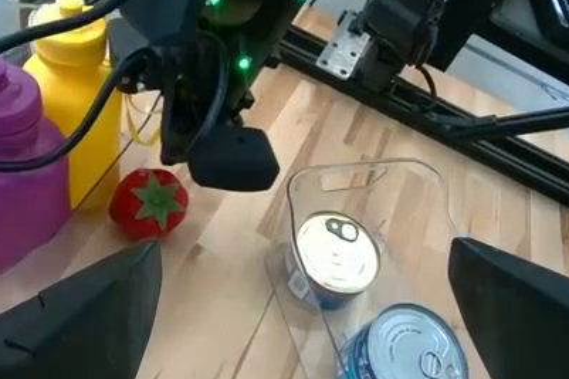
Is the gripper going to be short of the tomato even after moving 36 centimetres in the direction it points? Answer yes or no. No
Left or right of the gripper: the tomato? Answer in a sentence. To grasp the tomato, the jaws have to slide left.
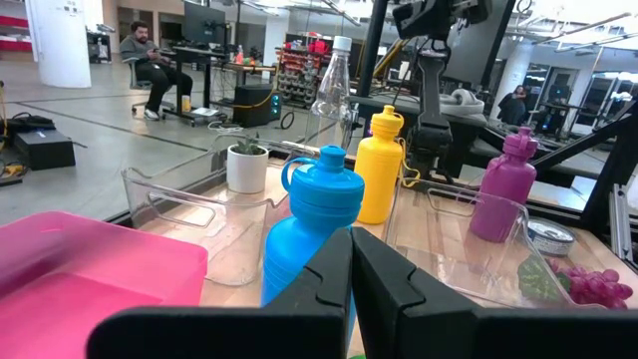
Is the gripper going to be short of the blue bottle seen at (311, 234) even after moving 10 centimetres in the direction it points? Answer yes or no. No
Left or right of the gripper: the blue bottle seen at (311, 234)? Answer in a sentence. To grasp the blue bottle seen at (311, 234), the jaws have to slide left.
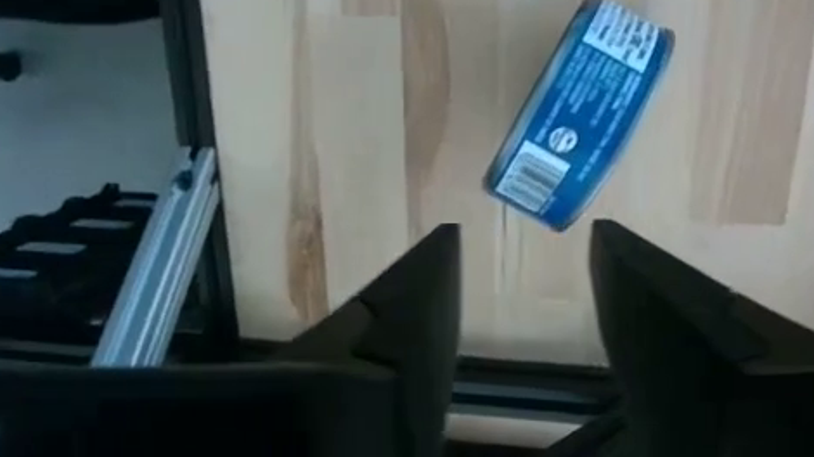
Is the gripper going to be short of the black rail even after moving 23 centimetres in the direction it points? Answer yes or no. No
Left or right of the gripper: the small blue can? Answer in a sentence. To grasp the small blue can, the jaws have to slide right.
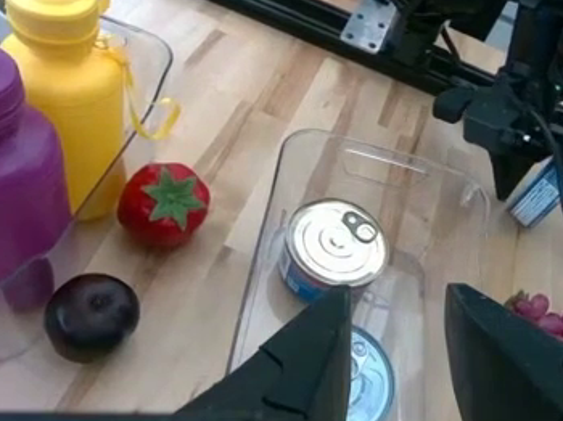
Is the gripper going to be short of the strawberry even after moving 44 centimetres in the direction it points? Answer yes or no. No
Left or right of the gripper: the dark plum? Answer in a sentence. To grasp the dark plum, the jaws have to slide left.
